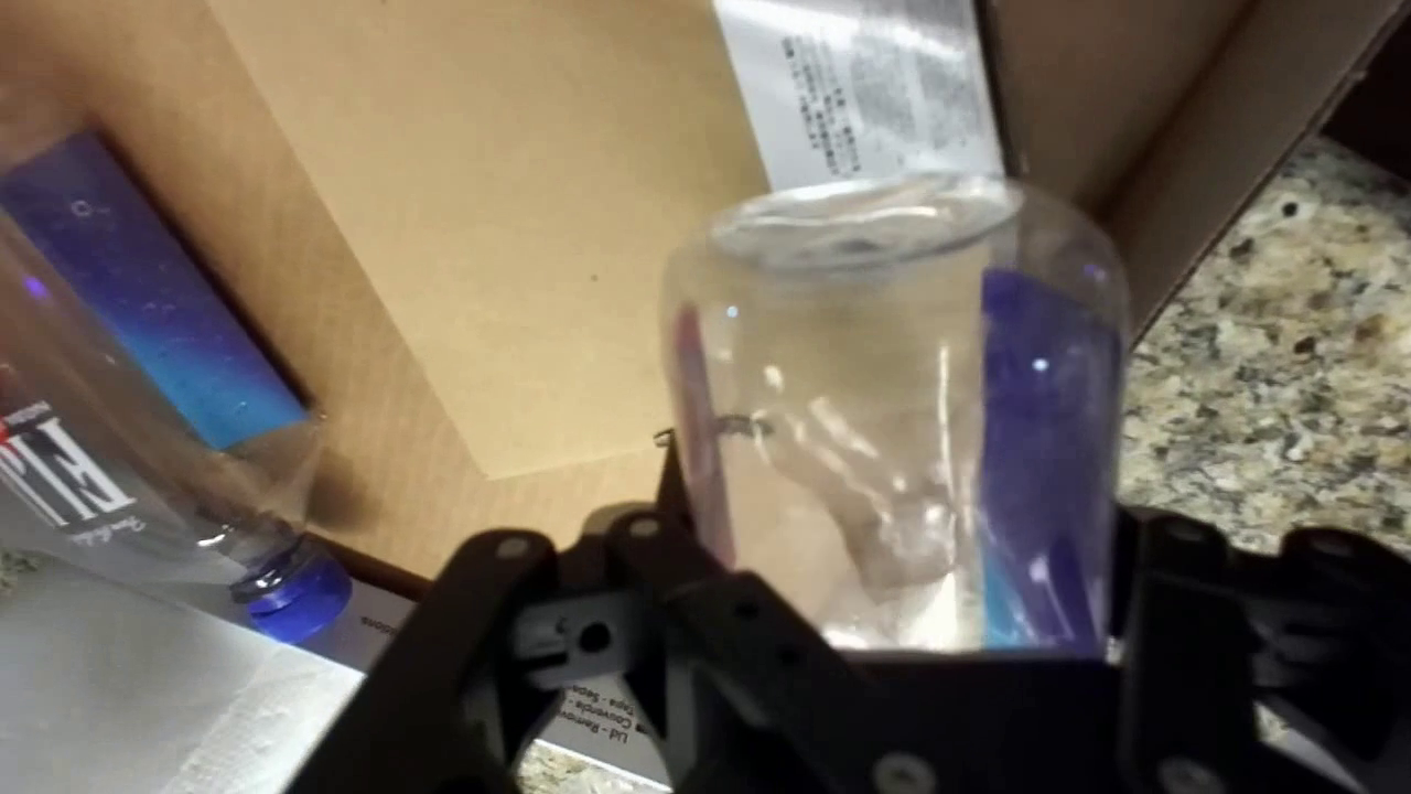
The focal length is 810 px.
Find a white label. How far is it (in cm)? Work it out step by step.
Position in the image: (871, 87)
Endpoints: (742, 95), (987, 77)
Span in the image = √((987 − 742)² + (95 − 77)²) = 246 px
Actual span ≈ 5.2 cm
Depth = focal length × actual span ÷ span in the image = 810 × 5.2 ÷ 246 = 17.1 cm
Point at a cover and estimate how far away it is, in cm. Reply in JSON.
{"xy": [255, 199], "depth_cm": 23.8}
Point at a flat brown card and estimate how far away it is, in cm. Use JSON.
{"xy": [529, 222], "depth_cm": 20.0}
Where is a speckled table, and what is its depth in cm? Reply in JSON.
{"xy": [1267, 386], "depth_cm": 23.0}
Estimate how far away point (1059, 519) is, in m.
0.142
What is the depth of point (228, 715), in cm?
27.8
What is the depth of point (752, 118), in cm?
18.1
